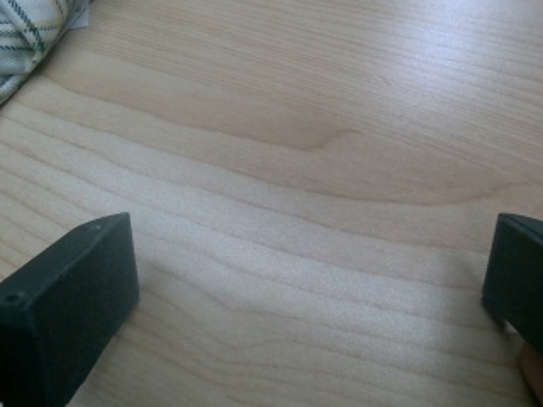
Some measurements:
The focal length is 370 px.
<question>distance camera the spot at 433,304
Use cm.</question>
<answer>About 9.4 centimeters</answer>
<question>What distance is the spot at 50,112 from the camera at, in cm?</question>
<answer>About 12.6 centimeters</answer>
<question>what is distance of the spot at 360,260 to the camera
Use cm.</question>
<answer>About 10.0 centimeters</answer>
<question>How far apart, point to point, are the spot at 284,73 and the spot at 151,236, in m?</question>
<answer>About 0.073 meters</answer>
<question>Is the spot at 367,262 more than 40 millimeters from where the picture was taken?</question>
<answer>Yes</answer>
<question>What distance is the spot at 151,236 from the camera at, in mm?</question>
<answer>About 104 millimeters</answer>
